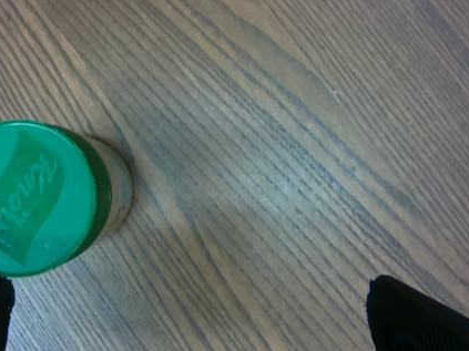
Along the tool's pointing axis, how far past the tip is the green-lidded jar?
0.057 metres

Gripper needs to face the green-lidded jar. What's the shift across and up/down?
left: 0.065 metres, then up: 0.001 metres

